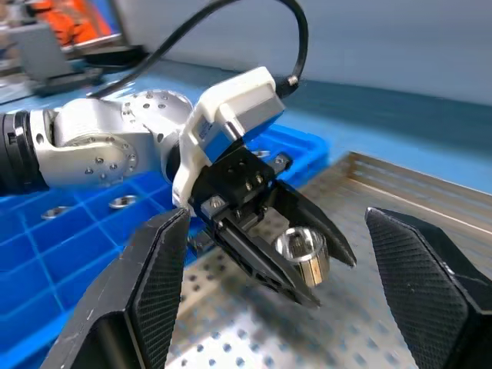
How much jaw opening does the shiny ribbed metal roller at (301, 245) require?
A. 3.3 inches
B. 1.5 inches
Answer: B
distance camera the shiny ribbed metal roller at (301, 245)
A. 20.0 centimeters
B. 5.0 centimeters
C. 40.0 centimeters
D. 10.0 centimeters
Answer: A
